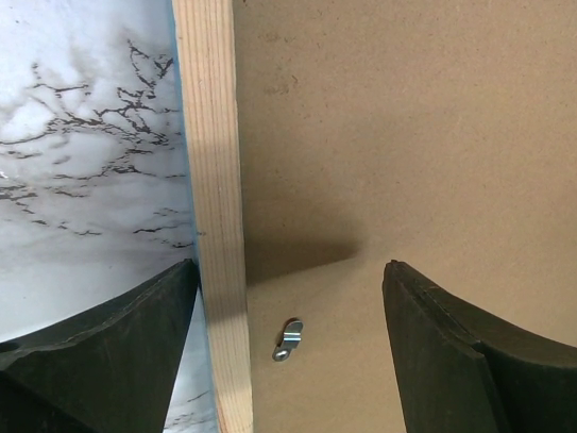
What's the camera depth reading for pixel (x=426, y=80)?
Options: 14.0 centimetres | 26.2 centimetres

14.0 centimetres

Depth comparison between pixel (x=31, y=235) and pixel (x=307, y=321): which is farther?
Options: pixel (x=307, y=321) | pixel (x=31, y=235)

pixel (x=307, y=321)

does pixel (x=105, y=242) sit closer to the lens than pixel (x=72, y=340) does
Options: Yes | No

No

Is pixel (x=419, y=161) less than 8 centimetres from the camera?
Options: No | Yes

No

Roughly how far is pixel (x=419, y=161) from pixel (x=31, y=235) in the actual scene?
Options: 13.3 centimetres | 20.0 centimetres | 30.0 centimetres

13.3 centimetres

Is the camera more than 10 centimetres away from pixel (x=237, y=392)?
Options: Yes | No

Yes

